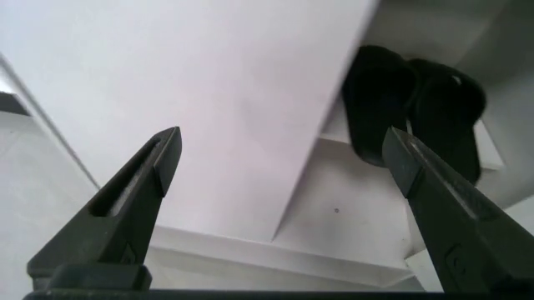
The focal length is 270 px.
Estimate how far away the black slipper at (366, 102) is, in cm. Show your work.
Physical size: about 8.9 cm
Endpoints: (342, 96), (406, 113)
Size in pixels = sqrt((406 - 342)^2 + (113 - 96)^2) = 66 px
Depth = focal length * physical size / size in pixels = 270 * 8.9 / 66 = 36.4 cm
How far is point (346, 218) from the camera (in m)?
0.551
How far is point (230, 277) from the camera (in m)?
0.585
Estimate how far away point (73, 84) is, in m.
0.209
